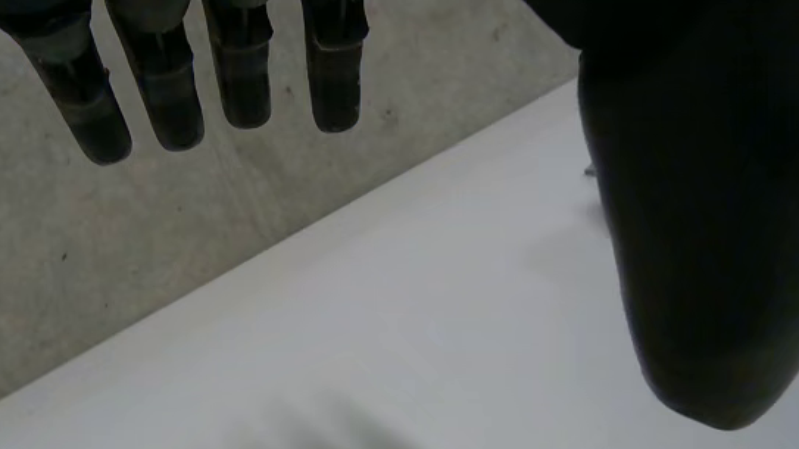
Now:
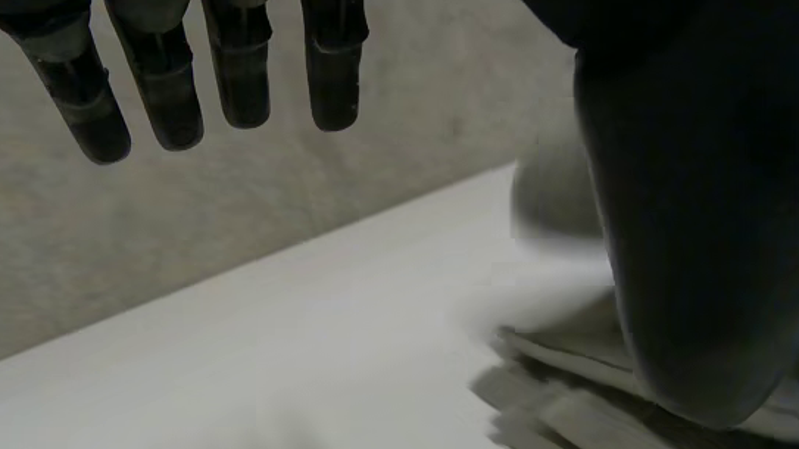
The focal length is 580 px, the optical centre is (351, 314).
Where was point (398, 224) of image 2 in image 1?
[348, 221]
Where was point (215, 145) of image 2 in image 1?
[152, 168]
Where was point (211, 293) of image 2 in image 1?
[167, 320]
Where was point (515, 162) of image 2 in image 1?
[458, 143]
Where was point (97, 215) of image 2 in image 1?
[37, 259]
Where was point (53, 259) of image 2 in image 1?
out of view
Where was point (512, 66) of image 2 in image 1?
[439, 48]
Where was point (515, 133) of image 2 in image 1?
[454, 114]
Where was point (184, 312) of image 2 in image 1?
[141, 344]
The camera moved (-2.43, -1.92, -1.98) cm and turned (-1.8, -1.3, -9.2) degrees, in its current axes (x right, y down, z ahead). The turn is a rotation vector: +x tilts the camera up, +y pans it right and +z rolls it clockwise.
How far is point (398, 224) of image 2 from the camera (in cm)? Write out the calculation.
Match in image 1: (348, 221)
Lens distortion: small
With the camera's turn undone = (348, 221) rotated by (1.8, 1.3, 9.2) degrees = (378, 204)
Shift in x = 378 - 398 = -20 px
Pixels from centre = 378 - 351 = 27 px
Depth = (focal length * move right - pixels from centre * move ahead) / shift = (580 * (-2.43) - 27 * (-1.98)) / (-20) = (-1409.4 - (-53.46)) / (-20) = -1355.94 / (-20) = 67.8 cm
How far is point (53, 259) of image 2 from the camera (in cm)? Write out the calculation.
Match in image 1: out of view, so can't triangulate
Estimated depth ~ 60.7 cm
